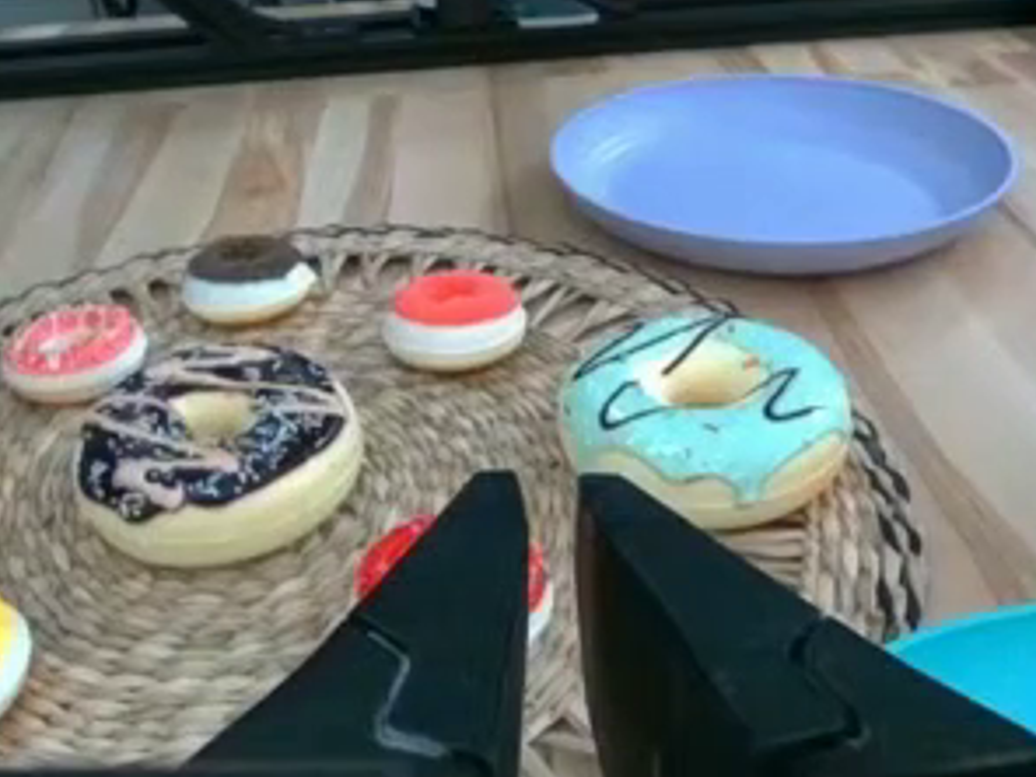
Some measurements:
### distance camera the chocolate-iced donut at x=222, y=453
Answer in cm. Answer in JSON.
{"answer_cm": 30.8}

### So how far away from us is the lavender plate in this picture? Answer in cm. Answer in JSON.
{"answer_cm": 53.2}

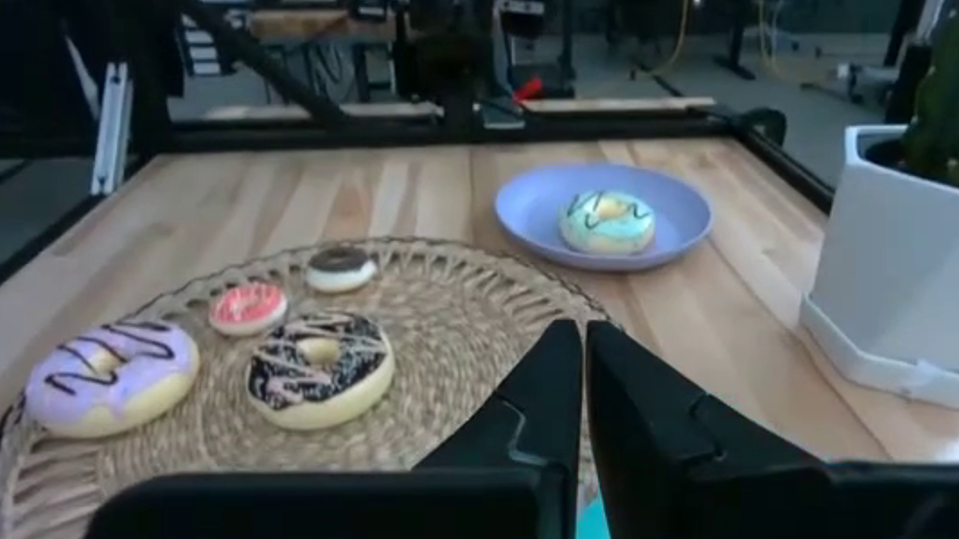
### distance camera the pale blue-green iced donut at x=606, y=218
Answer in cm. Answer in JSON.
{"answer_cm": 49.8}

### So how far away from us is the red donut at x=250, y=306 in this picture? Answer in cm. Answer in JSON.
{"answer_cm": 39.6}

